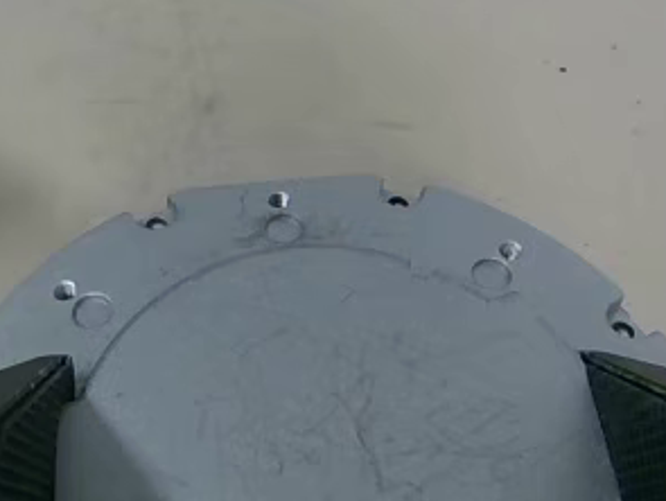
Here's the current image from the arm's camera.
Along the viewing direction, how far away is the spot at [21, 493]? That's 7.5 centimetres.
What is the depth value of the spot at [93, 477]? Approximately 8.7 centimetres.
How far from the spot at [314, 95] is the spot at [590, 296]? My estimate is 8.5 centimetres.
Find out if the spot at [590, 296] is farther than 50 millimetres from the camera yes
